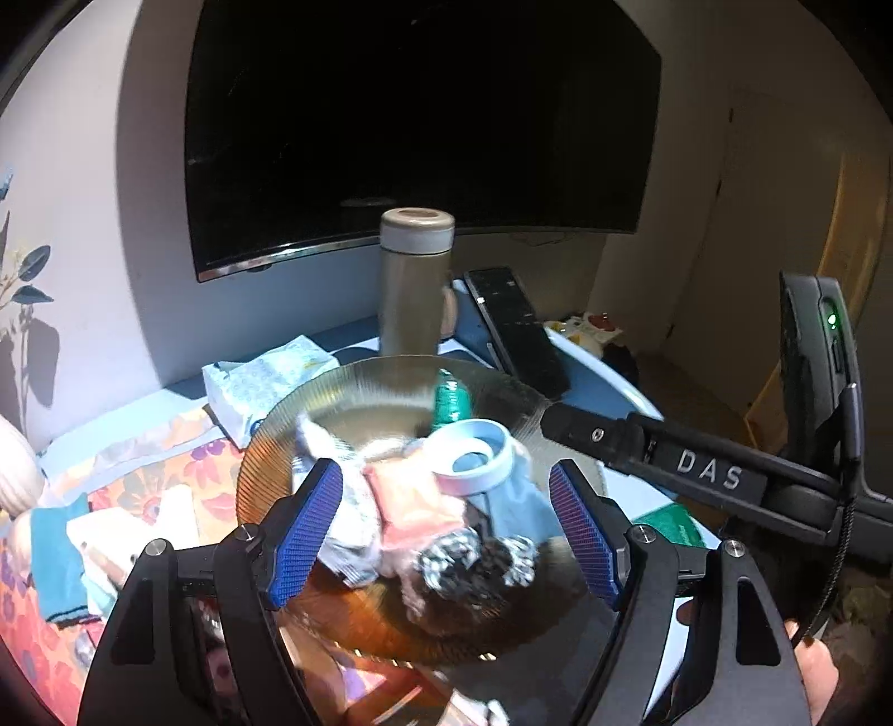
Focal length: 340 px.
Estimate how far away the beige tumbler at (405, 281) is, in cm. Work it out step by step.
Physical size: about 6.9 cm
Edge pixels: (380, 281), (451, 282)
Size in the image = sqrt((451 - 380)^2 + (282 - 281)^2) = 71 px
Distance from the camera = focal length * physical size / size in the image = 340 * 6.9 / 71 = 33.0 cm
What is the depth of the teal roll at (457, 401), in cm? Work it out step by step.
Physical size: about 3.5 cm
Edge pixels: (434, 399), (473, 403)
Size in the image = sqrt((473 - 434)^2 + (403 - 399)^2) = 39 px
Distance from the camera = focal length * physical size / size in the image = 340 * 3.5 / 39 = 30.5 cm
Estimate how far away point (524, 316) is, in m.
0.36
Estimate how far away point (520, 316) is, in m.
0.36
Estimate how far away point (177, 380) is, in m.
0.35
